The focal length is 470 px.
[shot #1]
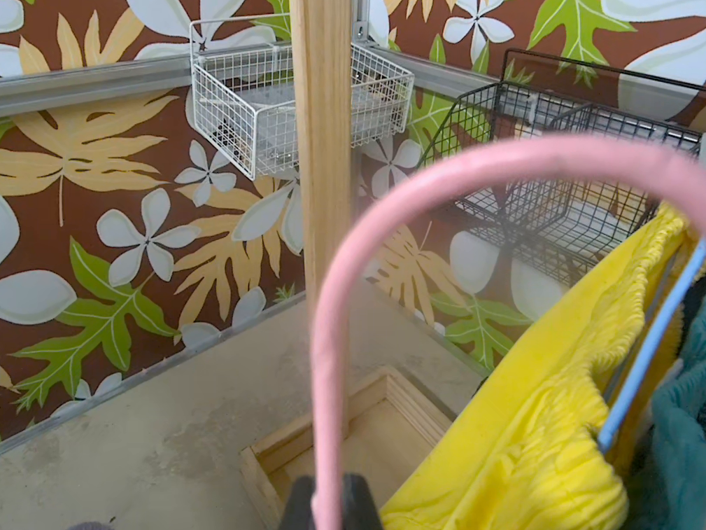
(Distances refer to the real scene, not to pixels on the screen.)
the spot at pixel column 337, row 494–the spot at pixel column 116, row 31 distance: 58.6 centimeters
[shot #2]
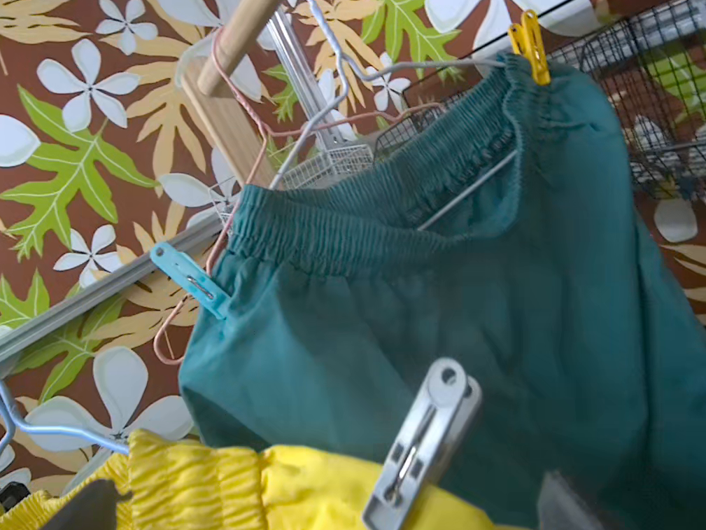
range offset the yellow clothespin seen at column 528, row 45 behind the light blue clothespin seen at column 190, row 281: 11.0 centimeters
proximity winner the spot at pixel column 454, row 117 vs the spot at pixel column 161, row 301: the spot at pixel column 454, row 117
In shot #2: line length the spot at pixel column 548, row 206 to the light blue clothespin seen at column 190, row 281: 28.3 centimeters
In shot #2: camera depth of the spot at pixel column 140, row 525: 16.5 centimeters
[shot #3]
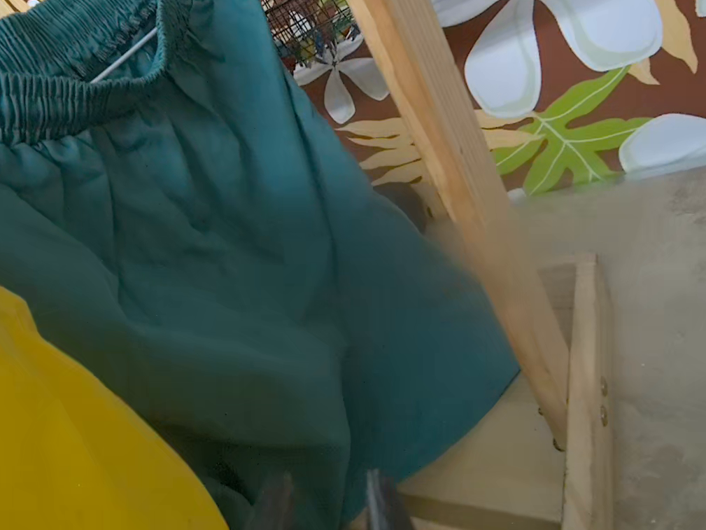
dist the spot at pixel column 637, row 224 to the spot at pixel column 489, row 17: 24.5 centimeters
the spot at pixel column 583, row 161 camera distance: 56.2 centimeters
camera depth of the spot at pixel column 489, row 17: 49.1 centimeters
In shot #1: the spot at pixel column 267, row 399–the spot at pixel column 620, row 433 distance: 57.4 centimeters
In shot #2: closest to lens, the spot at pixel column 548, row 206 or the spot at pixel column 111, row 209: the spot at pixel column 548, row 206
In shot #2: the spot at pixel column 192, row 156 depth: 83.7 centimeters
